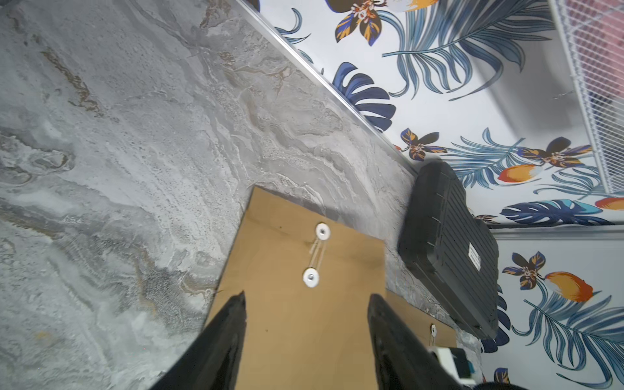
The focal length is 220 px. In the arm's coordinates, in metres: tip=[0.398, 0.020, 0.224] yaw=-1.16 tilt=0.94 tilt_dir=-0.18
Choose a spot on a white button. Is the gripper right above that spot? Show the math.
White button: at (310, 274)
Where the gripper would land: (199, 270)
Error right in the image ≈ 0.150 m
Error up in the image ≈ -0.012 m
Image right, in the arm's axes = (cos(yaw), sin(yaw)) = (cos(-1.16), sin(-1.16)) = (0.399, -0.917)
Image up, in the arm's axes = (-sin(yaw), cos(yaw)) = (0.917, 0.399)
Move = error right × image right + error up × image up = 0.150 × (0.399, -0.917) + (-0.012) × (0.917, 0.399) = (0.049, -0.142) m
New position = tip + move = (0.398, 0.020) + (0.049, -0.142) = (0.447, -0.122) m
Length of the move = √(0.049² + (-0.142)²) = 0.150 m
Lined up (within 0.02 m)? 0.150 ≥ 0.02, so no
